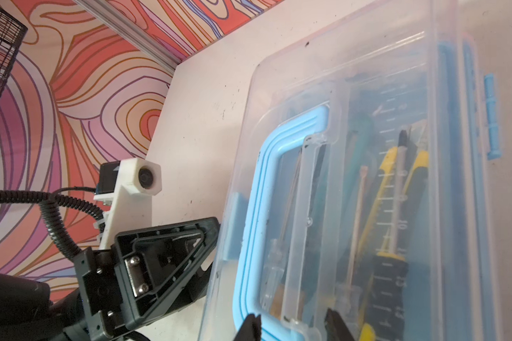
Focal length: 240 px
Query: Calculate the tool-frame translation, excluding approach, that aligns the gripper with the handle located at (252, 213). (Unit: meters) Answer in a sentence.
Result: Correction is 0.021 m to the left and 0.007 m up.
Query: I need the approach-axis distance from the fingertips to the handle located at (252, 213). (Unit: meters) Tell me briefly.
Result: 0.066 m forward.
